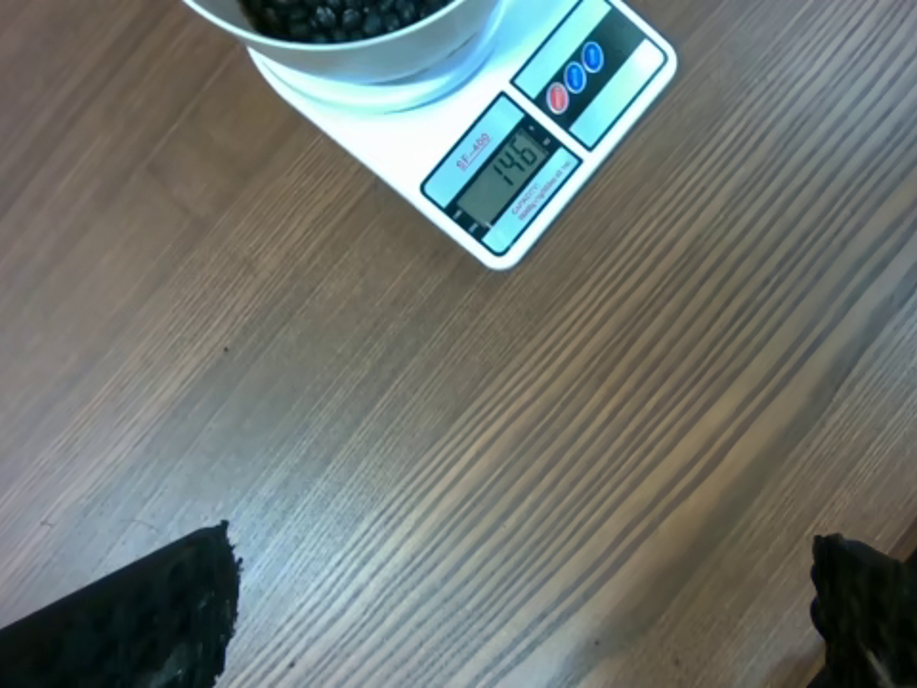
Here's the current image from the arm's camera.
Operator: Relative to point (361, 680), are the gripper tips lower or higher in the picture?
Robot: higher
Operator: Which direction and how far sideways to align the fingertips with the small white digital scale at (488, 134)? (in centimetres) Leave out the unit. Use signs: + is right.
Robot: -2.6
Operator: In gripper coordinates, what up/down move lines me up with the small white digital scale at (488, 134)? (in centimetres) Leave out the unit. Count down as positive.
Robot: -3.0
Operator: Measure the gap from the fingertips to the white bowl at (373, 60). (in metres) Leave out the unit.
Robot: 0.228
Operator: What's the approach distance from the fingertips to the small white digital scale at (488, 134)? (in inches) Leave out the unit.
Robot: 10.3
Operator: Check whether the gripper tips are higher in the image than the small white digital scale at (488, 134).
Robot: no
